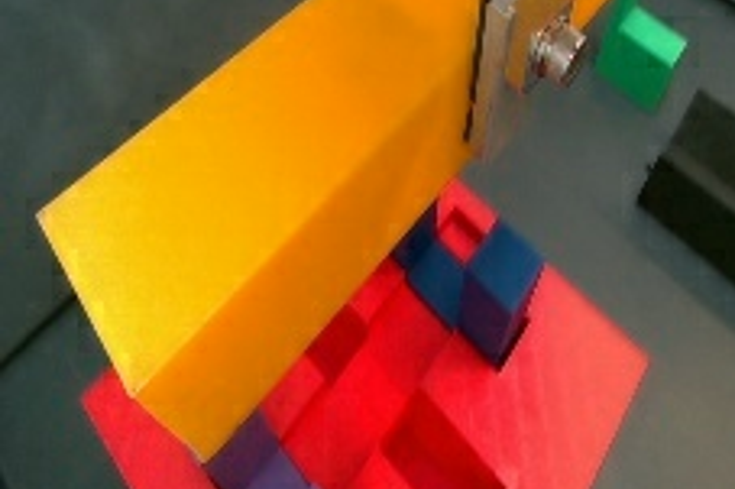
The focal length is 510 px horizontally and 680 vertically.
After a left-right mirror of this image, would the blue block at x=503, y=276 sit in the right or left half? Answer: left
To push the blue block at x=503, y=276 off the nearer of the photo's left and right edges, which side of it do I poke, left or right? Answer: left
